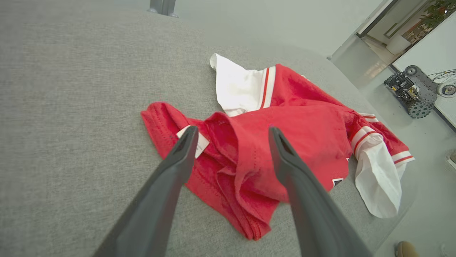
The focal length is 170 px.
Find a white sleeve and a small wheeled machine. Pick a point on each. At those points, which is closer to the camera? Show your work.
White sleeve: at (377, 180), depth ≈ 23.9 cm
Small wheeled machine: at (415, 88), depth ≈ 190.1 cm
Compare the depths: 23.9 < 190.1
Closer to the camera: white sleeve
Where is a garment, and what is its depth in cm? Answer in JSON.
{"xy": [219, 172], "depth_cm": 15.7}
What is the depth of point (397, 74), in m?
2.052
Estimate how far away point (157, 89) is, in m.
0.200
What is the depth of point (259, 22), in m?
0.721
